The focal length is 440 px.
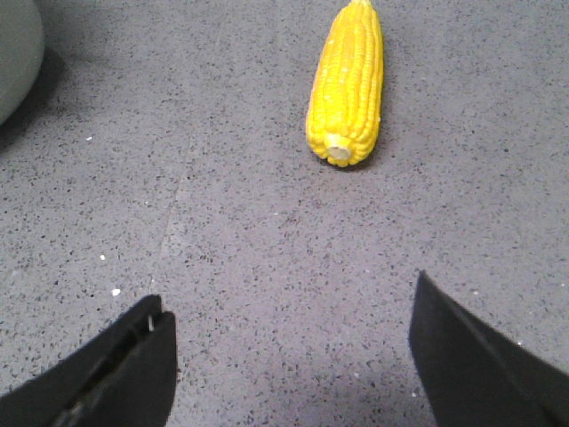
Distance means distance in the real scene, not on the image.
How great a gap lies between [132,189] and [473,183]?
244 mm

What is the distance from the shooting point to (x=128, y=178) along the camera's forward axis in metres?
0.322

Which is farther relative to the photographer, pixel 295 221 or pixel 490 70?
pixel 490 70

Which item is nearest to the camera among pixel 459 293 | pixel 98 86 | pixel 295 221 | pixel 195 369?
pixel 195 369

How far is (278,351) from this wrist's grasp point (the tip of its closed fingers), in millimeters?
146

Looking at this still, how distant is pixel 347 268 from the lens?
279 millimetres

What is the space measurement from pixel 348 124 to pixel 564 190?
16.0 centimetres

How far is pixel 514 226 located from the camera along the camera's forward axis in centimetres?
29.3

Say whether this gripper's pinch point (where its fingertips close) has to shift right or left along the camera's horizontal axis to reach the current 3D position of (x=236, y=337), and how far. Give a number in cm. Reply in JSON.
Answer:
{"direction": "left", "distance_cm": 3.0}

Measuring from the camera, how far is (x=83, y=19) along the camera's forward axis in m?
0.428

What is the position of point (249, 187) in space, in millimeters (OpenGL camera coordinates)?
(-23, 11, -316)

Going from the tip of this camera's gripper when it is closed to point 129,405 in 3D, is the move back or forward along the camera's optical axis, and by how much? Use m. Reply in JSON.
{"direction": "back", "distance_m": 0.028}

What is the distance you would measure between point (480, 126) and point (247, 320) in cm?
23.1

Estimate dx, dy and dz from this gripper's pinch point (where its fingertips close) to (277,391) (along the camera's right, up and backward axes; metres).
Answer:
(-0.005, -0.071, -0.124)

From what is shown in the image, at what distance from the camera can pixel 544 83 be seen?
1.200ft

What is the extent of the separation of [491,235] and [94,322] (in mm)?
256

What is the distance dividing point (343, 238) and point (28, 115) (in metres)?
0.273

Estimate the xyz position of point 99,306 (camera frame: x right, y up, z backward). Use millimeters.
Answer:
(-112, -63, -270)

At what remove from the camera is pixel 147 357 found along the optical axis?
0.318 ft

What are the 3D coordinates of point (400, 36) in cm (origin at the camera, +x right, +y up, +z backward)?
(10.9, 15.2, -40.4)

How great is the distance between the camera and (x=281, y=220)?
0.986 feet

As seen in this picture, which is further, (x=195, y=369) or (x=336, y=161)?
(x=336, y=161)

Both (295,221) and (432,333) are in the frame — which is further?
(295,221)

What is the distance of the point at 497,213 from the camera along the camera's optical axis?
0.980ft

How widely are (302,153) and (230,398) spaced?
17.7cm

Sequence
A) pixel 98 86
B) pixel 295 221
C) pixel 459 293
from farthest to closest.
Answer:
pixel 98 86, pixel 295 221, pixel 459 293

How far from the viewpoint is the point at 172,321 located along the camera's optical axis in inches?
4.58
